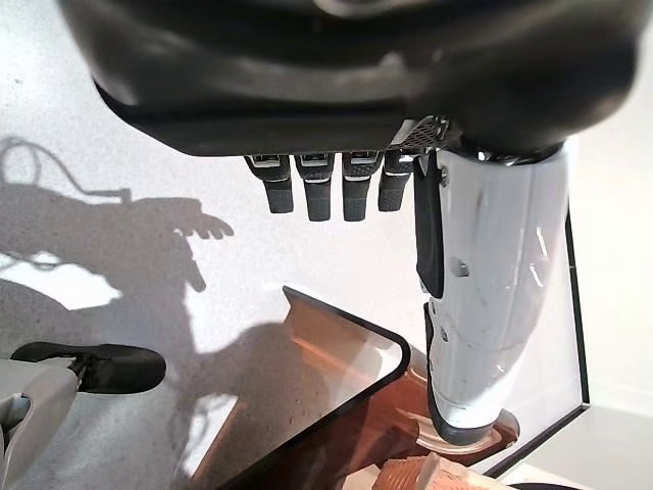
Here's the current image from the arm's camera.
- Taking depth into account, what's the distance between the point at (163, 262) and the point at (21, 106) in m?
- 0.262 m
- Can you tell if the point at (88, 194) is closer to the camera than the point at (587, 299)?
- yep
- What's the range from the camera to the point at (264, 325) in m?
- 0.588 m
